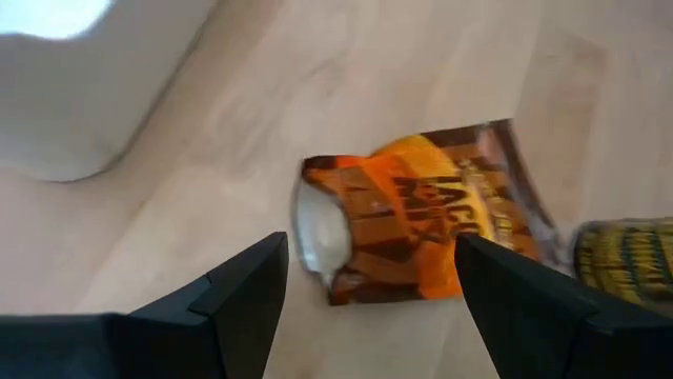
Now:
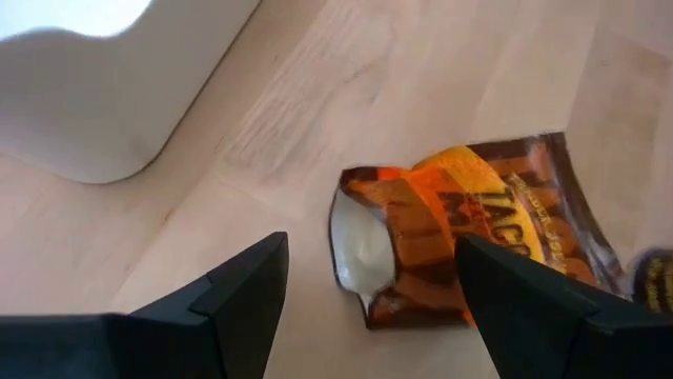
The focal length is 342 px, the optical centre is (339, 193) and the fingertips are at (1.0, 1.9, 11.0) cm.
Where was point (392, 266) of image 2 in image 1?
[348, 246]
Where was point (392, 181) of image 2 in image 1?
[350, 169]
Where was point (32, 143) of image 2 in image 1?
out of view
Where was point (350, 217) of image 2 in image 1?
[311, 203]
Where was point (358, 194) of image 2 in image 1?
[317, 182]
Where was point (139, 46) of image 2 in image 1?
[101, 50]
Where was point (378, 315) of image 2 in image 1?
[339, 291]
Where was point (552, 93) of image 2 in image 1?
[500, 84]
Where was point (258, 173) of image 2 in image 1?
[224, 166]
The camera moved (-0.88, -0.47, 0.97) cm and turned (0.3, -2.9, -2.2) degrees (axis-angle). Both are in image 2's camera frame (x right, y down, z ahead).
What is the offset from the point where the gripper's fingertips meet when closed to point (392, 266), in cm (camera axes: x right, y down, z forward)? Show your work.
Same point in image 1: (348, 246)
Lens distortion: small
Corrected for the turn = (348, 246) rotated by (-0.3, 2.9, 2.2) degrees = (363, 249)
Shift in x = 363 - 392 = -29 px
Pixels from centre = 363 - 339 = 24 px
Depth = (focal length * move right - pixels from centre * move ahead) / shift = (342 * (-0.88) - 24 * 0.97) / (-29) = (-300.96 - 23.28) / (-29) = -324.24 / (-29) = 11.2 cm
Right of the camera = (x - centre x) * depth / focal length = (392 - 339) * 11.2 / 342 = 1.7 cm
Down from the camera = (y - centre y) * depth / focal length = (266 - 193) * 11.2 / 342 = 2.4 cm
Offset = (right, down, depth) - fingertips = (1.7, 2.4, 11.2) - (1.0, 1.9, 11.0) = (0.7, 0.5, 0.2) cm
Between the fingers? yes
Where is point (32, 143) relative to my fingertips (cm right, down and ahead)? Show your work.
Same point in image 1: out of view, so can't triangulate
Depth by eye: about 10.3 cm
Right of the camera: about -9.4 cm
Down from the camera: about -1.5 cm
Offset = (right, down, depth) - fingertips = (-9.4, -1.5, 10.3) - (1.0, 1.9, 11.0) = (-10.4, -3.4, -0.7) cm
Between the fingers? no
